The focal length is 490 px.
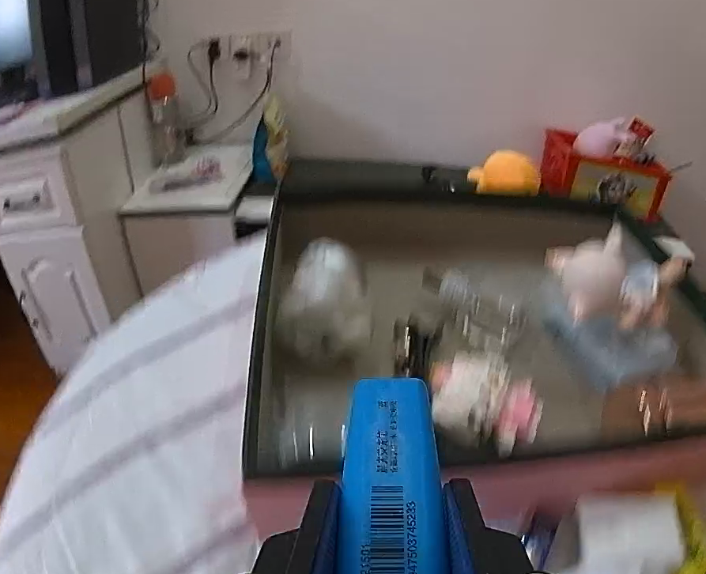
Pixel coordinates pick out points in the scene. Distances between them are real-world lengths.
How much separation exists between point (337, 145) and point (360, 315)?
3.910ft

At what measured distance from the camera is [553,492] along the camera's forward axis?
0.183 m

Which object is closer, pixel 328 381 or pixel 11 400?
pixel 328 381

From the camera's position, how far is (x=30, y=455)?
21.9cm

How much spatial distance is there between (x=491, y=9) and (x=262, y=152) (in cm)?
72.0

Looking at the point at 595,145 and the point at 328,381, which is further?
the point at 595,145

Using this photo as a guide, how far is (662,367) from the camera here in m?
0.244

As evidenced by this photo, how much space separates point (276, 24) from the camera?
1.184m

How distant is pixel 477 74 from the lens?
123.7cm

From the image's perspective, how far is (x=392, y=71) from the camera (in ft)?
4.105

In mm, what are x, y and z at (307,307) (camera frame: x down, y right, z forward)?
(10, -24, 255)

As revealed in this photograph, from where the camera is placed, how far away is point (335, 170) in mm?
1320

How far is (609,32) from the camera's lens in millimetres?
1112

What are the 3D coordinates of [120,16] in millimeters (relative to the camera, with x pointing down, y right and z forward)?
(-714, -592, 1003)

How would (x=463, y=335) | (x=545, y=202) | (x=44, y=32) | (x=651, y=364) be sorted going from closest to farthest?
1. (x=651, y=364)
2. (x=463, y=335)
3. (x=545, y=202)
4. (x=44, y=32)

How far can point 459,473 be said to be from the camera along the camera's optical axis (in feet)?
0.552

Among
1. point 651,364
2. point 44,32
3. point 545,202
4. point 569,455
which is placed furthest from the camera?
point 44,32

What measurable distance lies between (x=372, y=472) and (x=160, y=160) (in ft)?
4.450

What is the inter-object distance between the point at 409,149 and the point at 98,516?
1319mm

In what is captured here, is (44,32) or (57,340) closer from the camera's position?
(44,32)

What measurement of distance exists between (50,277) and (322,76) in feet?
2.863

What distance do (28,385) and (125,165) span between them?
698 millimetres

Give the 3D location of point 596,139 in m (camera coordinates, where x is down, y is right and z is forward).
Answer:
(-0.417, 0.631, 1.144)
